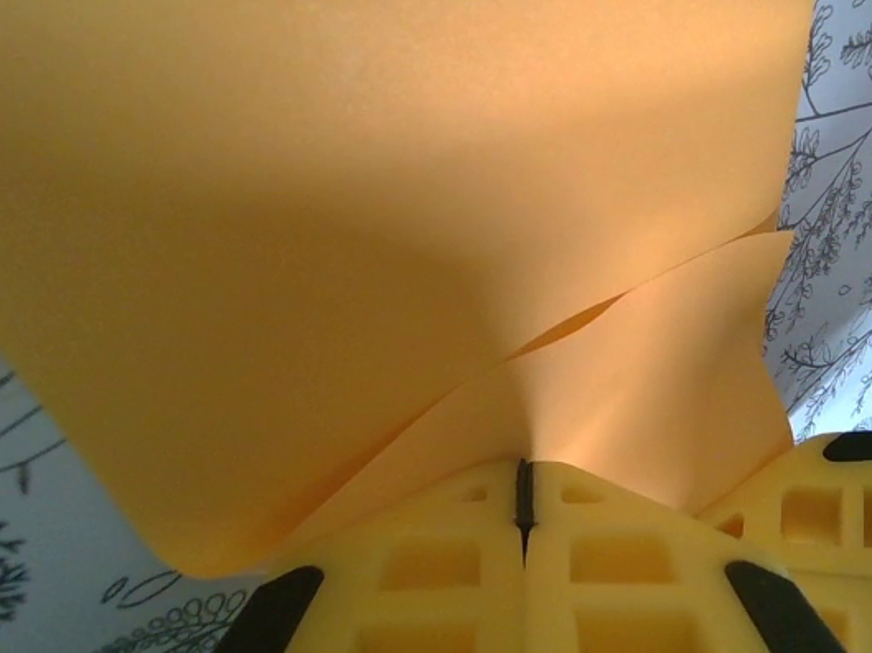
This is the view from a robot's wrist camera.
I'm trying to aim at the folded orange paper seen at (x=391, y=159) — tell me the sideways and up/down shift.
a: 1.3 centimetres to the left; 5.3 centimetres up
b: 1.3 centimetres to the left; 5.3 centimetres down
a
